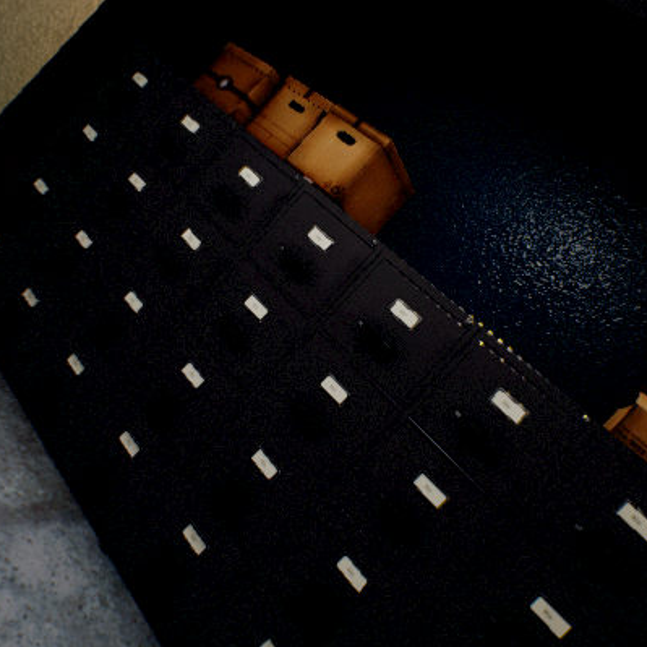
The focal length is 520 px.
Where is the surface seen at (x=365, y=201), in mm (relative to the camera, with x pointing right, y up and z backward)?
(163, 472, -1937)

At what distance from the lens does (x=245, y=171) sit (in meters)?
1.90

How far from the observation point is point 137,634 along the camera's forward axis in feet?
5.21

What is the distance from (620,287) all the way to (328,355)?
125 centimetres

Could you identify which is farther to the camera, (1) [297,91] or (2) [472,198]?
(2) [472,198]

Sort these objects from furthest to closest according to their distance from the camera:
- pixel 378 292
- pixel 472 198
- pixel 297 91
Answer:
pixel 472 198 → pixel 297 91 → pixel 378 292

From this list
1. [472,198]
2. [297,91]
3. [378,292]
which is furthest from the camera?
[472,198]

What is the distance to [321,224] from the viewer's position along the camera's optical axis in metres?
1.75

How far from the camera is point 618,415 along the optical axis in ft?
4.95

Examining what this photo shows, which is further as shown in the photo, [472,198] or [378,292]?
[472,198]

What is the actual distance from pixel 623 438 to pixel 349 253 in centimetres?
94

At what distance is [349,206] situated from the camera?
189 cm

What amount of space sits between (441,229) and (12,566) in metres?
1.95

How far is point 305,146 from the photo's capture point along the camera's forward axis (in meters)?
1.91

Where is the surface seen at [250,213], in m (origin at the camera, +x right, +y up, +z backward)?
(-0.26, 0.41, -1.85)

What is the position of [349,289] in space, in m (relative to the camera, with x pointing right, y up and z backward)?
(0.09, 0.12, -1.67)

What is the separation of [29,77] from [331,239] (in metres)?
3.02

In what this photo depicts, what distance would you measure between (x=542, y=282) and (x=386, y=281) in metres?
0.87

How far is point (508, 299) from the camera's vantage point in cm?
217

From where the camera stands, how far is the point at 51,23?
10.9 feet

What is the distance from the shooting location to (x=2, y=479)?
165 cm

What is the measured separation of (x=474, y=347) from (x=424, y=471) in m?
0.38
